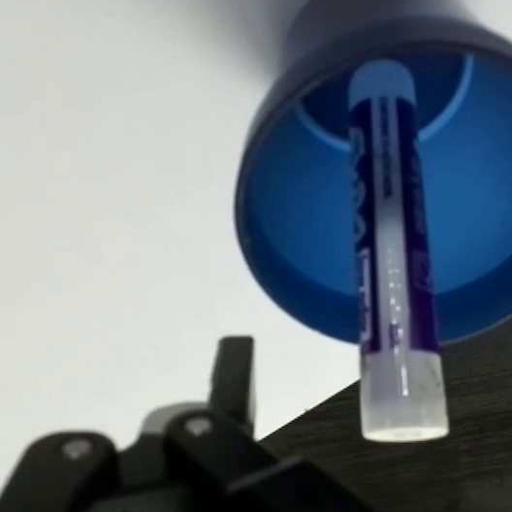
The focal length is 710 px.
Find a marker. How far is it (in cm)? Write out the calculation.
Location: (400, 360)
Endpoints: (356, 252), (427, 249)
Size in pixels = √((427 - 356)² + (252 - 249)²) = 71 px
Real size ≈ 1.6 cm
Distance from the camera = focal length · real size / size in pixels = 710 · 1.6 / 71 = 16.0 cm
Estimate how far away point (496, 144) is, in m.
0.184
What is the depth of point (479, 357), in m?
1.193
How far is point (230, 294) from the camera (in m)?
0.277
